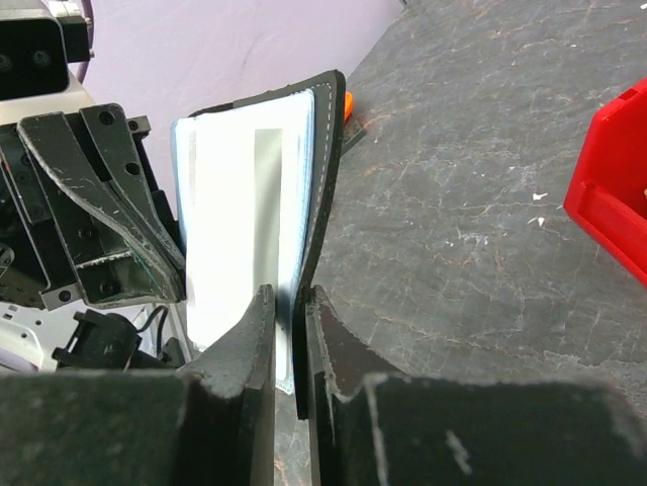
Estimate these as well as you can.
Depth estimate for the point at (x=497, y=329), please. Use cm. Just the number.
30.5
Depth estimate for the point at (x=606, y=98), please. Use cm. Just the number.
35.9
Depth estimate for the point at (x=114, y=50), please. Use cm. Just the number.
67.0
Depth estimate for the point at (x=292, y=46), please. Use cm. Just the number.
79.3
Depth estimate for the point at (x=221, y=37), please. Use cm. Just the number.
73.6
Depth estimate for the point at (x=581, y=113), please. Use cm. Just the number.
36.6
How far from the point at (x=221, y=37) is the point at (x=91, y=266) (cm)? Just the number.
64.0
